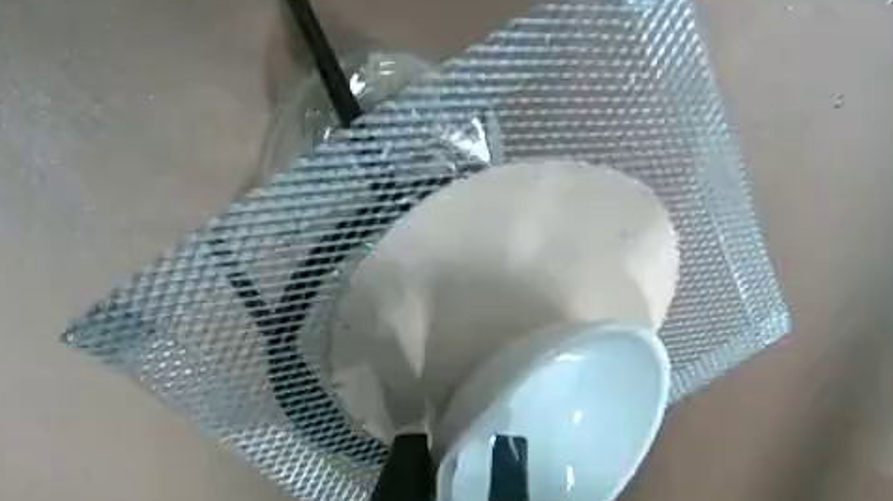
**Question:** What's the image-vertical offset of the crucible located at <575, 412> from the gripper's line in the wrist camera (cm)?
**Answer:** 1.1 cm up

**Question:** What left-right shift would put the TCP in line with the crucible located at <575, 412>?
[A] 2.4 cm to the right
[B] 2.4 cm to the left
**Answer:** A

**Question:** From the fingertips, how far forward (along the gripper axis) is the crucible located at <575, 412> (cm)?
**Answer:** 0.7 cm

